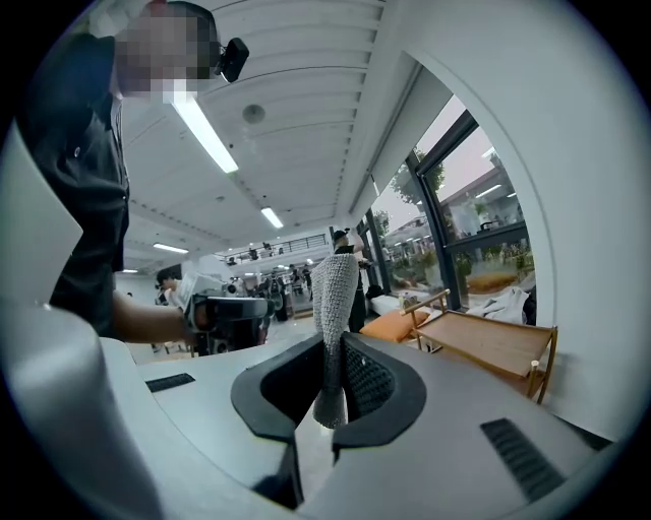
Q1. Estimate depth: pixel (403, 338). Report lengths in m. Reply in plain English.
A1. 1.02 m, roughly.

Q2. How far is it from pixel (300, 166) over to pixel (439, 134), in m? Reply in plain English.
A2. ~2.03 m

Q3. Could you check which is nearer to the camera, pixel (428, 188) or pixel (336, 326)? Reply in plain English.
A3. It looks like pixel (336, 326) is nearer.

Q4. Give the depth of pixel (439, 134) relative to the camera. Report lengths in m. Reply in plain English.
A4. I'd estimate 0.92 m.

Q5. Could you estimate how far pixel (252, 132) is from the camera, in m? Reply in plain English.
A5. I'd say 1.42 m.

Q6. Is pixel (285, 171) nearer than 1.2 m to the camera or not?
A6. No.

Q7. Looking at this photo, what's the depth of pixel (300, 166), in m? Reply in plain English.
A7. Its depth is about 2.29 m.

